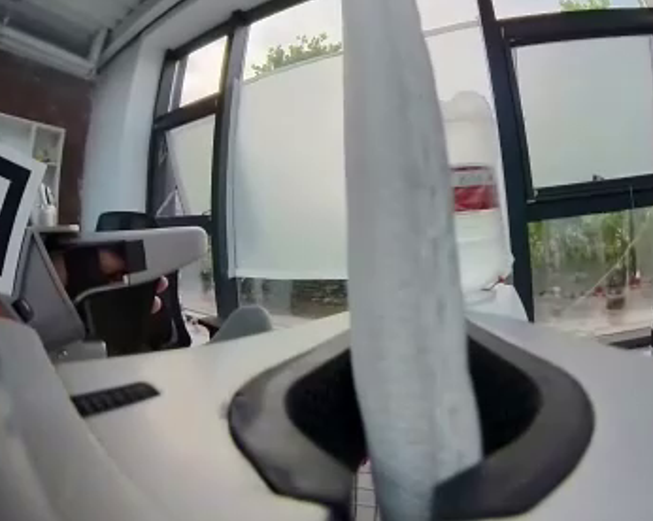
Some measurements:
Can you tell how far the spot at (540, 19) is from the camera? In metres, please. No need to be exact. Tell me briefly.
Seen from the camera, the spot at (540, 19) lies at a depth of 0.68 m.

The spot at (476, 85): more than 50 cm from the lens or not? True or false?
True.

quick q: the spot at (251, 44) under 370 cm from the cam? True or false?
True.

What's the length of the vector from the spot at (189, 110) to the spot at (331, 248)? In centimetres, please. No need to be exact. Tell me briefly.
The 3D distance between the spot at (189, 110) and the spot at (331, 248) comes to 152 cm.

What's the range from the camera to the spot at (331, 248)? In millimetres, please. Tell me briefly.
The spot at (331, 248) appears at a camera distance of 1517 mm.

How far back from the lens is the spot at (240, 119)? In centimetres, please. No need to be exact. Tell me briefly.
The distance from the camera to the spot at (240, 119) is 173 cm.

